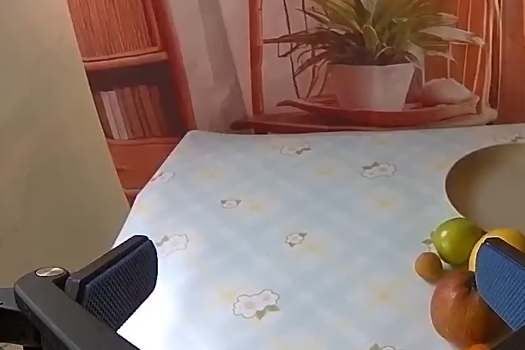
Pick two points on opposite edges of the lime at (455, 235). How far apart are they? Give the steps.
Physical size: about 4.6 cm
Edge pixels: (442, 260), (465, 218)
Size in pixels = sqrt((465 - 442)^2 + (260 - 218)^2) = 48 px
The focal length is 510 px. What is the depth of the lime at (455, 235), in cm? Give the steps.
Distance = focal length * physical size / size in pixels = 510 * 4.6 / 48 = 48.9 cm
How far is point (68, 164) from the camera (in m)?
1.076
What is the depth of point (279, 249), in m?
0.537
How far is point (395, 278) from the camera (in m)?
0.478
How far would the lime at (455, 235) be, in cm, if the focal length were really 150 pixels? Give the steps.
Distance = focal length * physical size / size in pixels = 150 * 4.6 / 48 = 14.4 cm
